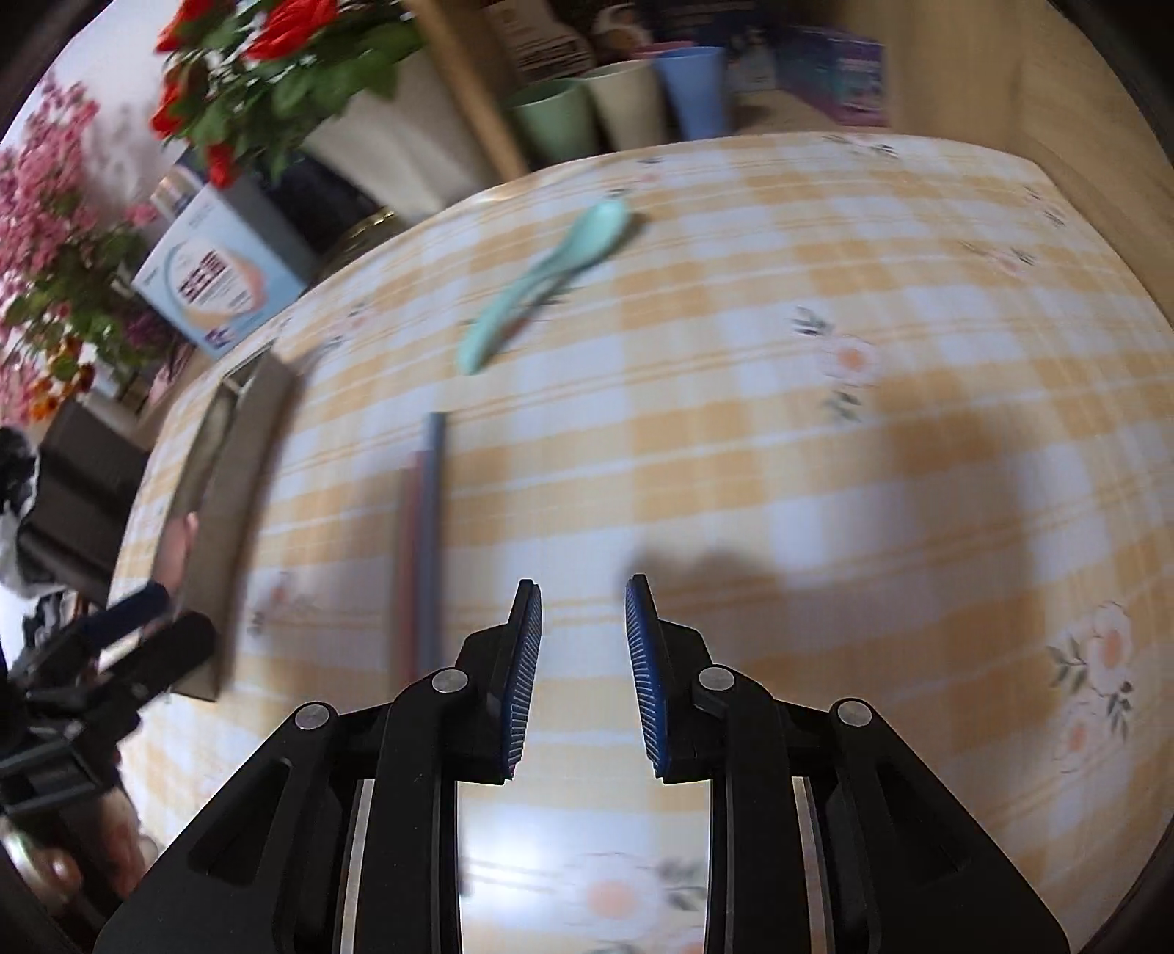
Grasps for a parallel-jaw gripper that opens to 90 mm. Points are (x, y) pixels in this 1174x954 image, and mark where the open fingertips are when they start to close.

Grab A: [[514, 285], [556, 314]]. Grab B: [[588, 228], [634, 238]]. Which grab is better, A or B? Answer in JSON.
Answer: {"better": "A", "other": "off_balance"}

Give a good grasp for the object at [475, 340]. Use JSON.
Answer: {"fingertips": [[523, 267], [575, 305]]}

